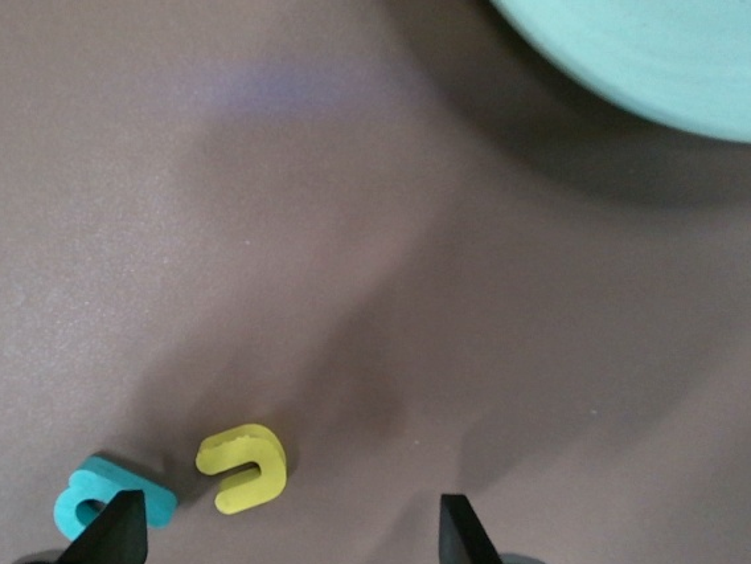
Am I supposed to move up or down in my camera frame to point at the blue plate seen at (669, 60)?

up

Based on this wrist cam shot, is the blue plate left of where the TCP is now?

no

